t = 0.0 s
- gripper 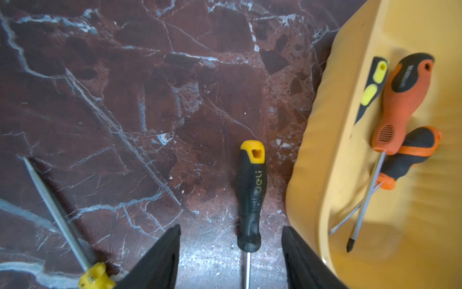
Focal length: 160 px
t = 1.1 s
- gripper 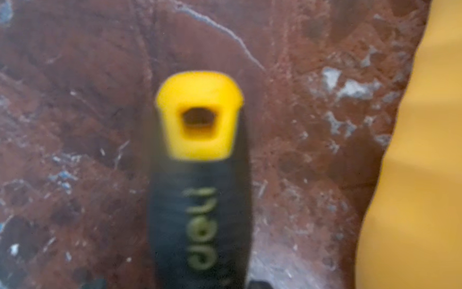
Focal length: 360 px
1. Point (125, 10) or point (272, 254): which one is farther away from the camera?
point (272, 254)
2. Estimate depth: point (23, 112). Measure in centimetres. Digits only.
8.7
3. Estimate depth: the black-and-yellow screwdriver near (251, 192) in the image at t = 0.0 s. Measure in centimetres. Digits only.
13.0
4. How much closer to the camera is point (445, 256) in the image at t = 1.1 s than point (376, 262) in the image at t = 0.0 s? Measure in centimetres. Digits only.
8.0
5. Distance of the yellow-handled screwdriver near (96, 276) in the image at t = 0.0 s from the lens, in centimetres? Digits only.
11.9
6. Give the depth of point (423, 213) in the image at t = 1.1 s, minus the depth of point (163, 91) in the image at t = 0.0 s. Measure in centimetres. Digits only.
-5.2
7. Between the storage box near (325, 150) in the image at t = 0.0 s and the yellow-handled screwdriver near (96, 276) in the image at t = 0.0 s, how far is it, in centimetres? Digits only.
18.6
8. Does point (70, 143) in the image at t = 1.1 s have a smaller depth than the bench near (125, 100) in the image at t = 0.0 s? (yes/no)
Yes
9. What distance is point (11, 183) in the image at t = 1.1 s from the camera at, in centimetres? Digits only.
8.9
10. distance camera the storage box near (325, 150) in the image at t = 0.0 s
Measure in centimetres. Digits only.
11.2
